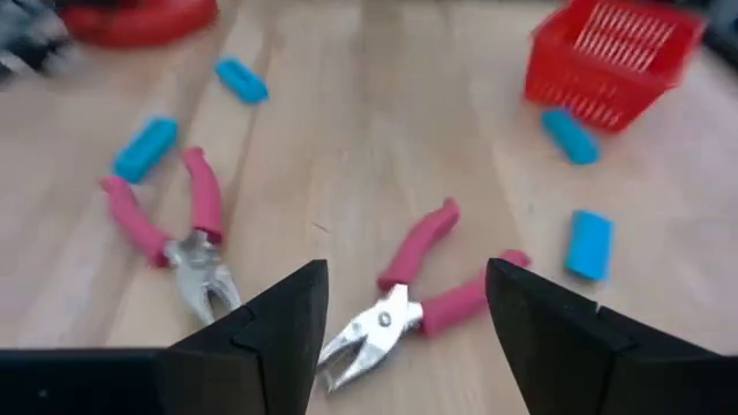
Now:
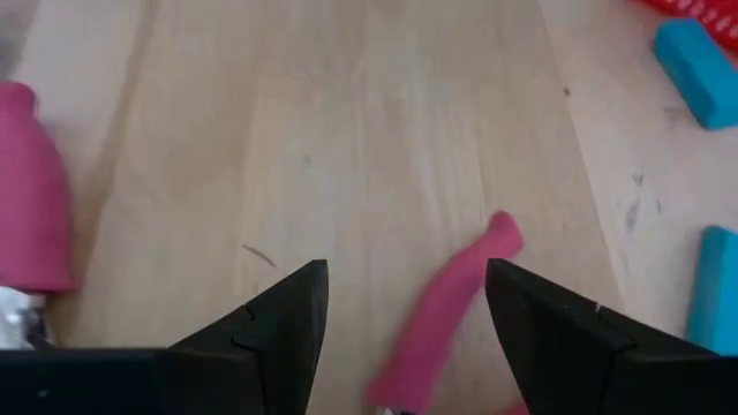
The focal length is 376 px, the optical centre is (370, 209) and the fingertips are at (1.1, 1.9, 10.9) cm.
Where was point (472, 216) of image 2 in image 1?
[434, 201]
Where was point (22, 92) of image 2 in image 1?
[198, 150]
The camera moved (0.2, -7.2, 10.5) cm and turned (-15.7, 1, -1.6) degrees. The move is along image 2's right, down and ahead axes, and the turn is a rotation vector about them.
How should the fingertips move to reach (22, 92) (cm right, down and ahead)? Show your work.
Same point in image 1: (198, 150)
Lens distortion: small
Corrected for the turn = (198, 150) rotated by (15.7, -1, 1.6) degrees = (178, 30)
Shift in x = 178 - 22 = 156 px
Pixels from centre = 178 - 370 = -192 px
Depth = (focal length * move right - pixels from centre * move ahead) / shift = (376 * 0.2 - (-192) * 10.5) / 156 = (75.2 - (-2016)) / 156 = 2091.2 / 156 = 13.4 cm
Right of the camera = (x - centre x) * depth / focal length = (22 - 370) * 13.4 / 376 = -12.4 cm
Down from the camera = (y - centre y) * depth / focal length = (92 - 209) * 13.4 / 376 = -4.2 cm
Offset = (right, down, depth) - fingertips = (-12.4, -4.2, 13.4) - (1.1, 1.9, 10.9) = (-13.5, -6.1, 2.5) cm
Between the fingers? no
